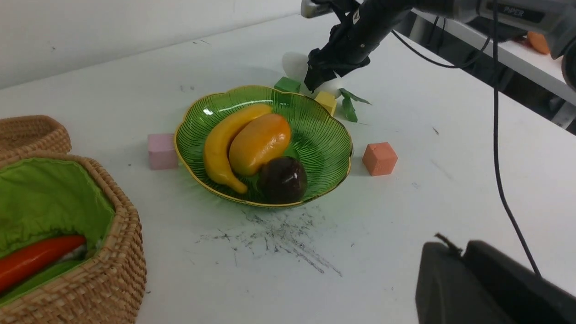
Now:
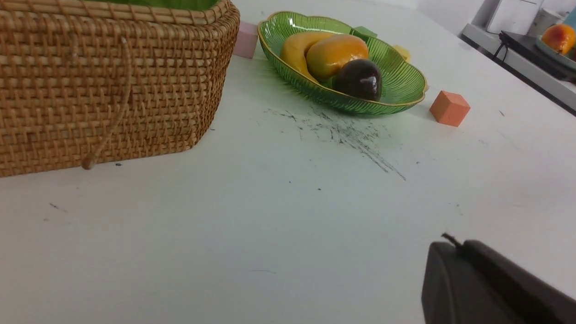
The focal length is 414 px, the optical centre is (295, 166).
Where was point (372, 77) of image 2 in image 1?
[293, 175]
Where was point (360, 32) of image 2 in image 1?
[281, 91]
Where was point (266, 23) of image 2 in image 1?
[183, 126]
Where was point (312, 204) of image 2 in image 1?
out of view
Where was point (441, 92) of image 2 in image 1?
[368, 146]
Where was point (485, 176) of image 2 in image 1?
[418, 235]
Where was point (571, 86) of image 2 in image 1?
[513, 46]
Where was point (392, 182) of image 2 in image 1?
[329, 283]
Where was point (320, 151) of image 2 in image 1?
[257, 269]
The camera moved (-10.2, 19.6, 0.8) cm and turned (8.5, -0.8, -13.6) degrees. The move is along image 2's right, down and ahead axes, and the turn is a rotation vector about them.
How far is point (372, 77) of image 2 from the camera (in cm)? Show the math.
Same point in image 1: (293, 175)
Lens distortion: small
Corrected for the turn = (293, 175) rotated by (-8.5, 0.8, 13.6) degrees = (289, 236)
Shift in y = 236 - 77 = 159 px
Pixels from centre = 236 - 166 = 70 px
Depth = (focal length * move down - pixels from centre * move ahead) / shift = (414 * 19.6 - 70 * 0.8) / 159 = (8114.4 - 56) / 159 = 8058.4 / 159 = 50.7 cm
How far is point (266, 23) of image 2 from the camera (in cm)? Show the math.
Same point in image 1: (183, 126)
Lens distortion: small
Corrected for the turn = (183, 126) rotated by (-8.5, 0.8, 13.6) degrees = (195, 163)
Shift in y = 163 - 23 = 140 px
Pixels from centre = 163 - 166 = -3 px
Depth = (focal length * move down - pixels from centre * move ahead) / shift = (414 * 19.6 - (-3) * 0.8) / 140 = (8114.4 - (-2.4)) / 140 = 8116.8 / 140 = 58.0 cm
